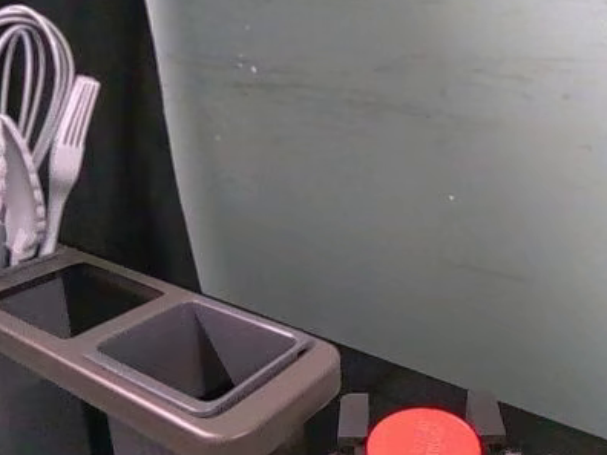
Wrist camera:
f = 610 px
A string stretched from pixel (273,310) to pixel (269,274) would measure 6.4 cm.
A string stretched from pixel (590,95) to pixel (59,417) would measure 55.2 cm.
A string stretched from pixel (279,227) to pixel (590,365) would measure 48.2 cm.
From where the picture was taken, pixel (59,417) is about 32.7 cm away.
